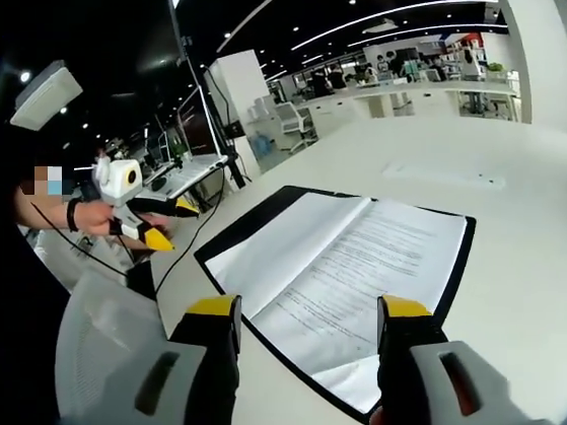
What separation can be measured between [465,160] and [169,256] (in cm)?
80.2

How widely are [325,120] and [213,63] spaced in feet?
10.080

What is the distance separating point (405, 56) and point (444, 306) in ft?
19.884

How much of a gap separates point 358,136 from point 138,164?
771 mm

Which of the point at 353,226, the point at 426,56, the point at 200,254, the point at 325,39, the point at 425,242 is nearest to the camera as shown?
the point at 425,242

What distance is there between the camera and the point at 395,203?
1.103 ft

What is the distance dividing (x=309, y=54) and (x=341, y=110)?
12.450 feet

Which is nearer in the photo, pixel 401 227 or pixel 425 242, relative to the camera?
pixel 425 242

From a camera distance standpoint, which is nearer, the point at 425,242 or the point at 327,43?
the point at 425,242

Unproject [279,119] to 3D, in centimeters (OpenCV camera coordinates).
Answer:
(-9.3, -158.2, 340.1)

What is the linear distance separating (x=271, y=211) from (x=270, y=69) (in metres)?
5.732

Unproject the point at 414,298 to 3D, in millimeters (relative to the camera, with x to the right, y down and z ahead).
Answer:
(143, 98, 192)

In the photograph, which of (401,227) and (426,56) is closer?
(401,227)

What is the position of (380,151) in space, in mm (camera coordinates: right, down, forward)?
(293, -185, 582)

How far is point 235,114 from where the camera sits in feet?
13.350

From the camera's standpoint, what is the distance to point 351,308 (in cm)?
21.8

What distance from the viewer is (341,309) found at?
22.2cm

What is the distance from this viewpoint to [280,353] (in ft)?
0.683

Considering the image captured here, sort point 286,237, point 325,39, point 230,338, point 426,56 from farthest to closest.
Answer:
point 325,39, point 426,56, point 286,237, point 230,338

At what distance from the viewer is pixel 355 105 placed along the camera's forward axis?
2.312 metres

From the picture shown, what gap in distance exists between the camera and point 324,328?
0.210 metres

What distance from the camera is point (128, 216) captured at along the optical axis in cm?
27.8

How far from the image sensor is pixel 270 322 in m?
0.246
